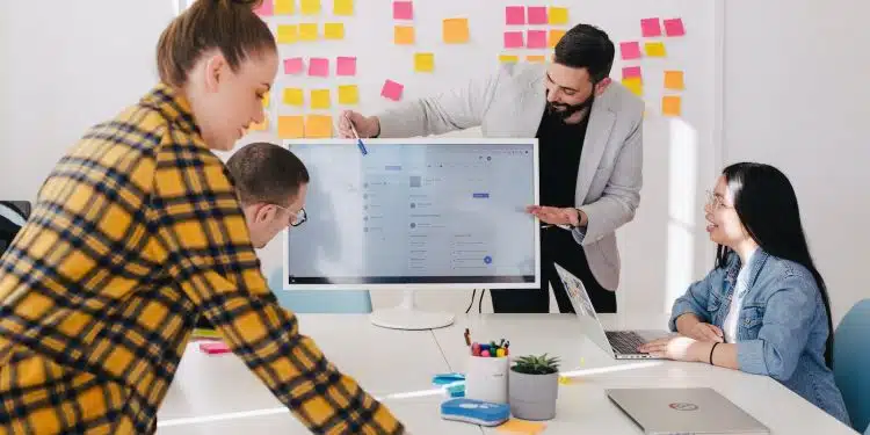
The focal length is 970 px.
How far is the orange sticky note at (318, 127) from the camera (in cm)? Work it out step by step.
Opposite edges: (304, 126), (333, 126)
Physical span ~ 11.2 cm
Span in the image = 333 - 304 = 29 px
Distance = focal length * physical span / span in the image = 970 * 11.2 / 29 = 374.6 cm
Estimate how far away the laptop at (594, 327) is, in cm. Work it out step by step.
Opposite edges: (555, 265), (673, 335)
Physical span ~ 31.1 cm
Span in the image = sqrt((673 - 555)**2 + (335 - 265)**2) = 137 px
Distance = focal length * physical span / span in the image = 970 * 31.1 / 137 = 220.2 cm
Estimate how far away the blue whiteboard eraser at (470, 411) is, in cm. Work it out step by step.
Opposite edges: (439, 406), (509, 417)
Physical span ~ 11.6 cm
Span in the image = sqrt((509 - 439)**2 + (417 - 406)**2) = 71 px
Distance = focal length * physical span / span in the image = 970 * 11.6 / 71 = 158.5 cm
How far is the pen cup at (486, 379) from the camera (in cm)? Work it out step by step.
Opposite edges: (487, 357), (487, 401)
Physical span ~ 7.7 cm
Span in the image = 401 - 357 = 44 px
Distance = focal length * physical span / span in the image = 970 * 7.7 / 44 = 169.8 cm
